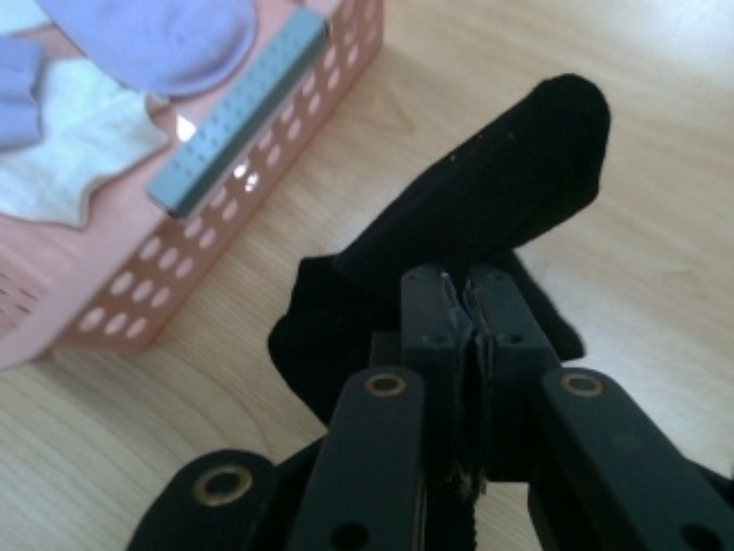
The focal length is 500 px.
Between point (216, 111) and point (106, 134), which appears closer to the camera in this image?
point (216, 111)

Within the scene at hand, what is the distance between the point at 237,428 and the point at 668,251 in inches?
8.22

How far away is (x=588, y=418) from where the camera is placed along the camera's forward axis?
0.06 meters

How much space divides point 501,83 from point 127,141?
7.11 inches

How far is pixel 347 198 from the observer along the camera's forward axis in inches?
9.32

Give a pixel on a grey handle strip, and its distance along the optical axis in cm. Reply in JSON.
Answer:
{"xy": [239, 113], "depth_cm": 15.9}

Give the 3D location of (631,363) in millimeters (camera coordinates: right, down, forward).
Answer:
(117, 39, 210)

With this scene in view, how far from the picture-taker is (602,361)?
21.1 cm

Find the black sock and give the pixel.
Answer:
(475, 216)

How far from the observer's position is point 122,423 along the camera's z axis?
22.3 cm

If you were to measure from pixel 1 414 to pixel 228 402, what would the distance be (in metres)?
0.10

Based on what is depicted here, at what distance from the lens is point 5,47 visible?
252mm

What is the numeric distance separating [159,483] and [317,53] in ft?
0.60

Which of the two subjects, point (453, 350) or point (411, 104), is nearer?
point (453, 350)

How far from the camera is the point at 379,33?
0.782 feet

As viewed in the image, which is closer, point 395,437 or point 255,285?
point 395,437

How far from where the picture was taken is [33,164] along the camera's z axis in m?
0.24

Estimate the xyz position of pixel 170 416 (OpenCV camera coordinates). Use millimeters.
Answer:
(-84, 61, 222)

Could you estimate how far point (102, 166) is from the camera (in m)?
0.24
